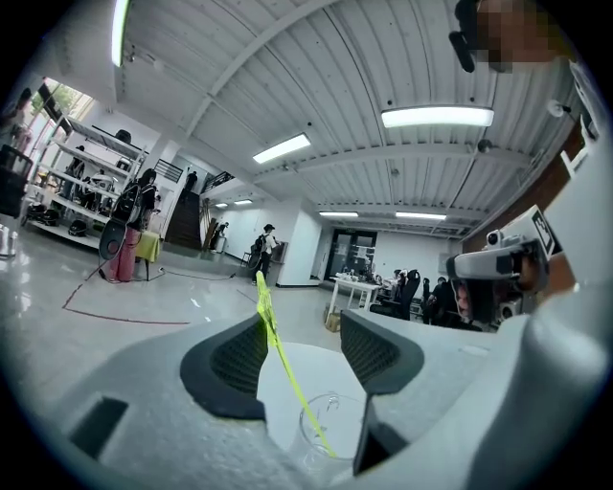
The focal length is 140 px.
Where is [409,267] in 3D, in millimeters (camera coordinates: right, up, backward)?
(3473, -876, -4260)

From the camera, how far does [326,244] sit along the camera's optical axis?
5233 mm

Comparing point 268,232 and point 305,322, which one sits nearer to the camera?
point 305,322

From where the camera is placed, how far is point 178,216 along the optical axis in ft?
14.576

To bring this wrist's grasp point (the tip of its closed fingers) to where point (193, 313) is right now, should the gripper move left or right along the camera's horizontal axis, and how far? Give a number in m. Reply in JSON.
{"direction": "left", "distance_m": 1.402}

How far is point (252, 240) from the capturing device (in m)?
4.945

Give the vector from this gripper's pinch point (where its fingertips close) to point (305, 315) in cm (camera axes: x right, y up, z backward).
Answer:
(-3.7, -127.0, -231.5)

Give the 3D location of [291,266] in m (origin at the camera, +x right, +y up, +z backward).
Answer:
(-0.445, -0.736, -4.216)

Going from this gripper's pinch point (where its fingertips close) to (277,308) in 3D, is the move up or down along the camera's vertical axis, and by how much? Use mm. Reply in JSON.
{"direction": "down", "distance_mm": 1164}

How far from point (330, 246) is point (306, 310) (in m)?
2.989

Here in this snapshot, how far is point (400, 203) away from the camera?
336.1cm

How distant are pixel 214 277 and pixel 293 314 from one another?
2159 millimetres

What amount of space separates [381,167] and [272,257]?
357.7cm

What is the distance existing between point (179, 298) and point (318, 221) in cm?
428.7

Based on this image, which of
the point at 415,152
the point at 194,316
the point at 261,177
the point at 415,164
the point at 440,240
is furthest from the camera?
the point at 440,240

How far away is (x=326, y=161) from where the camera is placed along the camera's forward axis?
2.476 meters

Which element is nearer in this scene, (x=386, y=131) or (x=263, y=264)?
(x=386, y=131)

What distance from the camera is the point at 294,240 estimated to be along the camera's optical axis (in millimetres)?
4186

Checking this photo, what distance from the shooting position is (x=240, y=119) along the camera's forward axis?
1898 mm

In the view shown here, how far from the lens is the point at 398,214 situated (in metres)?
3.224

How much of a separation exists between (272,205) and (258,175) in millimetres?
1304

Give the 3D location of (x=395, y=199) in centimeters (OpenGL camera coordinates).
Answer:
(224.6, 107.5, -327.3)

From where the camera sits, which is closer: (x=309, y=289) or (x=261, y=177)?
(x=261, y=177)

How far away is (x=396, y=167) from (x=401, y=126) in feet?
2.917

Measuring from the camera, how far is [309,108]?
1.590 metres

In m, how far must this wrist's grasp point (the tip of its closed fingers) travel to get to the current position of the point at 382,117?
1.914

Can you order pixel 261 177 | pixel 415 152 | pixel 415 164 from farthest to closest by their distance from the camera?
pixel 261 177, pixel 415 164, pixel 415 152
